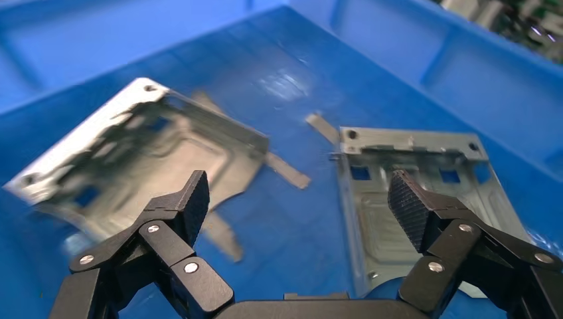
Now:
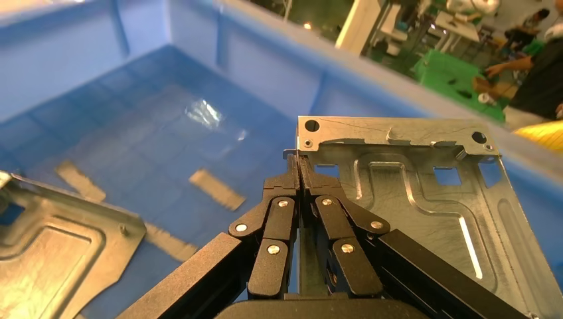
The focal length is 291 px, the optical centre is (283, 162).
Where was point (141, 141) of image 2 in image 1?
[260, 83]
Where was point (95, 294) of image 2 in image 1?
[225, 198]
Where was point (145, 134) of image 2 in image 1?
[264, 78]
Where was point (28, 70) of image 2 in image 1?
[178, 12]
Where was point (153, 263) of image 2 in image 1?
[270, 184]
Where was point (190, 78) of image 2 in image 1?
[303, 36]
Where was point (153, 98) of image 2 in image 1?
[270, 50]
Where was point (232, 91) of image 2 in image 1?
[341, 51]
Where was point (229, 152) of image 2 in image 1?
[339, 103]
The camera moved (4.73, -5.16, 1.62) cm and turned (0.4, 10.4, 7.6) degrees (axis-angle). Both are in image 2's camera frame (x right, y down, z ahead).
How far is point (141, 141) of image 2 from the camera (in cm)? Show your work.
Match in image 1: (260, 83)
Lens distortion: small
Without the rotation = (260, 83) rotated by (-0.4, -10.4, -7.6) degrees = (195, 90)
Disparity in x = 195 - 141 = 54 px
Pixels from centre = 195 - 283 = -88 px
Depth = (focal length * move right - pixels from centre * move ahead) / disparity = (291 * 4.73 - (-88) * 1.62) / 54 = (1376.43 - (-142.56)) / 54 = 1518.99 / 54 = 28.1 cm
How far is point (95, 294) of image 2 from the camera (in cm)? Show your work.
Match in image 1: (225, 198)
Lens distortion: small
Without the rotation = (225, 198) rotated by (-0.4, -10.4, -7.6) degrees = (173, 213)
Disparity in y = 213 - 294 = -81 px
Pixels from centre = 213 - 162 = 51 px
Depth = (focal length * move down - pixels from centre * move ahead) / disparity = (291 * (-5.16) - 51 * 1.62) / (-81) = (-1501.56 - 82.62) / (-81) = -1584.18 / (-81) = 19.6 cm
